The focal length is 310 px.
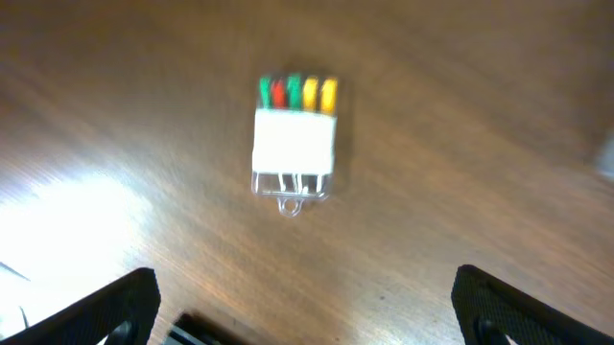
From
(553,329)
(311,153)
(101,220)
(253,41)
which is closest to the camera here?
(553,329)

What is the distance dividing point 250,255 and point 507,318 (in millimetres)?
268

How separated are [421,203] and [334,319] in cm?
14.5

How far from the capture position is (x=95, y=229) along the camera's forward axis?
12.67 inches

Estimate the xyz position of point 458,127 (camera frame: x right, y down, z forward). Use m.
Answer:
(0.140, -0.042, 0.289)

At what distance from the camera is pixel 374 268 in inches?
12.03

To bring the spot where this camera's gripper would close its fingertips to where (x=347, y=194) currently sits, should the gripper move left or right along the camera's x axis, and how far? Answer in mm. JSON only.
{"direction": "right", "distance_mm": 39}

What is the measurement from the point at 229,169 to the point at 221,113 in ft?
0.18

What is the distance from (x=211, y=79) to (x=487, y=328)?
293mm

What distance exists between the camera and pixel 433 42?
0.28 metres

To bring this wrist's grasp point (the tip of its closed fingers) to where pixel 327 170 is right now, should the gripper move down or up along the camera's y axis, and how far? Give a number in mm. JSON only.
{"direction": "up", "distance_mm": 36}

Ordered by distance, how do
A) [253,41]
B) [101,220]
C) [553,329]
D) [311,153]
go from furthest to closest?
[101,220]
[253,41]
[311,153]
[553,329]

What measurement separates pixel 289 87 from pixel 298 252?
0.520 ft

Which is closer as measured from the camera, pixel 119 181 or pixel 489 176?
pixel 489 176

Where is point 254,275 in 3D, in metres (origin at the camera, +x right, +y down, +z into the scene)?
(-0.054, 0.103, 0.315)

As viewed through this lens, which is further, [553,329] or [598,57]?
[598,57]

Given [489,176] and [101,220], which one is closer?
[489,176]

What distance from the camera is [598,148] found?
0.28 m

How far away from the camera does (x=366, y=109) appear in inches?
11.55

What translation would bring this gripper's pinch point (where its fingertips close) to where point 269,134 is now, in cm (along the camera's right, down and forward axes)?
(-3.3, -6.7, 17.8)

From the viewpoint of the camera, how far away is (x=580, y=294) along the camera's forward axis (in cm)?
29.4

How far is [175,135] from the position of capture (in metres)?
0.31

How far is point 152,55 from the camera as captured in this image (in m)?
0.30

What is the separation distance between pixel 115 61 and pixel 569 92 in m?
0.43

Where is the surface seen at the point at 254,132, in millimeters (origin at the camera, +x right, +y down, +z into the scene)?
(-52, -39, 302)

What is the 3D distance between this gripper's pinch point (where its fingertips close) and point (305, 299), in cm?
23.7

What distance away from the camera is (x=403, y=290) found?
12.02 inches
